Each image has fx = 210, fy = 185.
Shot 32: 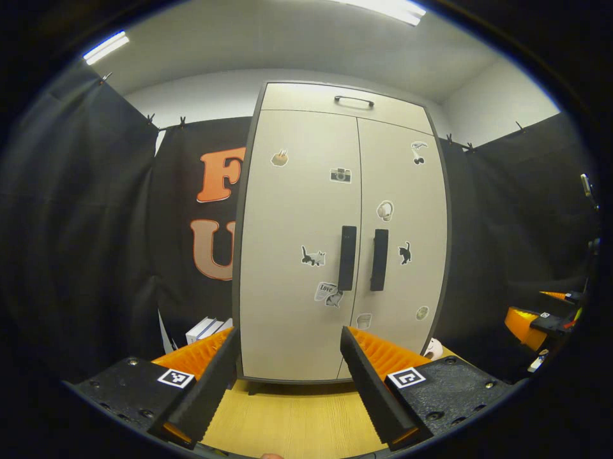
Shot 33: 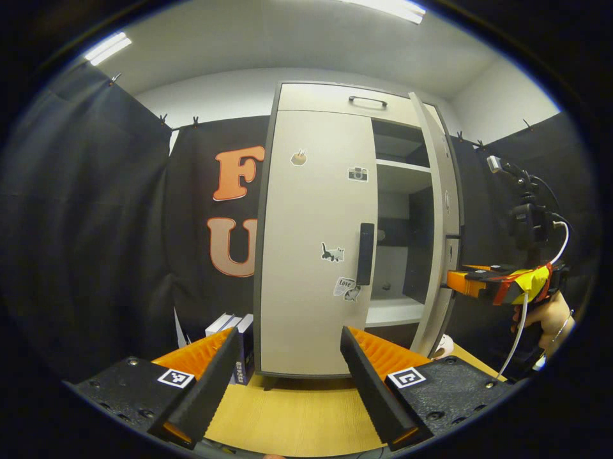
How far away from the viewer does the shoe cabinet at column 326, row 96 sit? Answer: 47.9 cm
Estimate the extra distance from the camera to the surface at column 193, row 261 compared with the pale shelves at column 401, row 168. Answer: 45.9 cm
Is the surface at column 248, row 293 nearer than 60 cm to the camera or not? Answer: no
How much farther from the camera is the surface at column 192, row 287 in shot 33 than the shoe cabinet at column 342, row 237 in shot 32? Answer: 52.2 cm
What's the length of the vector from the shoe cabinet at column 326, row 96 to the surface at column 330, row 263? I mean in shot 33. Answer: 53.0 cm
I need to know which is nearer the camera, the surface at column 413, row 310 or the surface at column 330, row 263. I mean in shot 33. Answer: the surface at column 330, row 263
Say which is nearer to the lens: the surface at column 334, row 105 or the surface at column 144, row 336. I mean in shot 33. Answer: the surface at column 334, row 105
